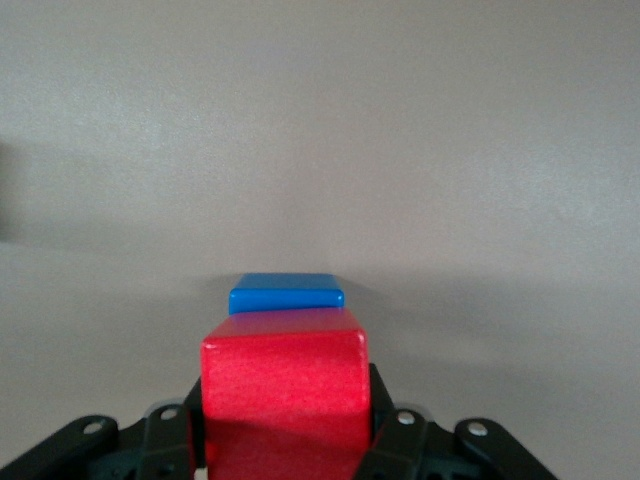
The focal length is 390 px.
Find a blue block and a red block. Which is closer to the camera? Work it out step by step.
Blue block: at (258, 292), depth ≈ 17.0 cm
Red block: at (287, 402), depth ≈ 11.8 cm
Depths: 11.8 < 17.0
Answer: red block
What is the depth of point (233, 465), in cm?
11.6
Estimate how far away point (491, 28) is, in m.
0.21
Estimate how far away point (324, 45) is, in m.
0.21
